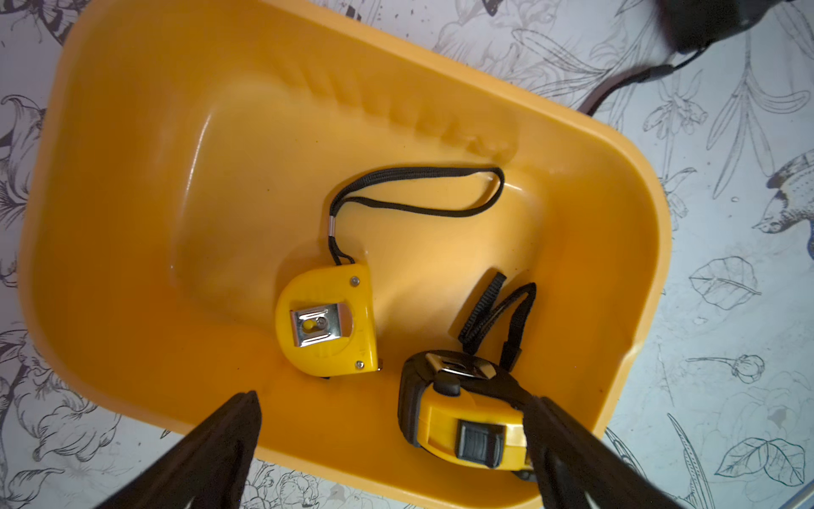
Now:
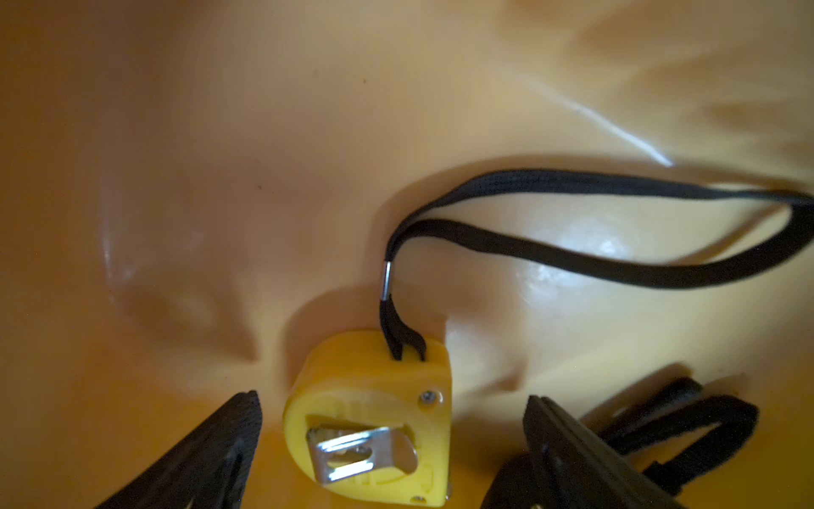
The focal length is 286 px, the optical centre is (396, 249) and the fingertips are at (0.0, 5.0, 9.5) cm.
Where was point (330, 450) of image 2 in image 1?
[303, 318]
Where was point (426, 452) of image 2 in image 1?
[359, 319]
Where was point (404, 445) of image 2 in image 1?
[345, 313]
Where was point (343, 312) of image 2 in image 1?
[310, 256]
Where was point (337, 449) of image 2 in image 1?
[307, 318]
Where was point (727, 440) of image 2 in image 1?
[527, 304]
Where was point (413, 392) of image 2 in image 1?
[347, 276]
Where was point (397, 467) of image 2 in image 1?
[342, 334]
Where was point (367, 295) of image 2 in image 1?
[323, 244]
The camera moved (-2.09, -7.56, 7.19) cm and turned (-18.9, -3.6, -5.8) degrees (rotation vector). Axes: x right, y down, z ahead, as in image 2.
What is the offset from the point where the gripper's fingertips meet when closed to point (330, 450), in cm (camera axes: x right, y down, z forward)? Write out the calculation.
Match in image 1: (303, 318)
Lens distortion: small
Without the rotation = (303, 318) rotated by (18.9, 3.6, 5.8) degrees = (323, 214)
Parallax in y = 214 - 450 = -236 px
Pixels from centre = 214 - 249 = -35 px
Depth = (focal length × move down - pixels from centre × move ahead) / parallax = (286 × (-7.56) - (-35) × 7.19) / (-236) = (-2162.16 - (-251.65)) / (-236) = -1910.51 / (-236) = 8.1 cm
Right of the camera ≈ -1.9 cm
Down from the camera ≈ 5.3 cm
Offset = (right, down, depth) - fingertips = (-1.9, 5.3, 8.1) - (0.0, 5.0, 9.5) = (-1.9, 0.3, -1.4) cm
Between the fingers? yes
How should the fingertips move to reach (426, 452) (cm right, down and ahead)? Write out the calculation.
Match in image 1: (359, 319)
Lens distortion: small
Without the rotation = (359, 319) rotated by (18.9, 3.6, 5.8) degrees = (376, 220)
Parallax in y = 220 - 452 = -232 px
Pixels from centre = 220 - 249 = -29 px
Depth = (focal length × move down - pixels from centre × move ahead) / parallax = (286 × (-7.56) - (-29) × 7.19) / (-232) = (-2162.16 - (-208.51)) / (-232) = -1953.65 / (-232) = 8.4 cm
Right of the camera ≈ 0.9 cm
Down from the camera ≈ 5.6 cm
Offset = (right, down, depth) - fingertips = (0.9, 5.6, 8.4) - (0.0, 5.0, 9.5) = (0.9, 0.6, -1.1) cm
Between the fingers? yes
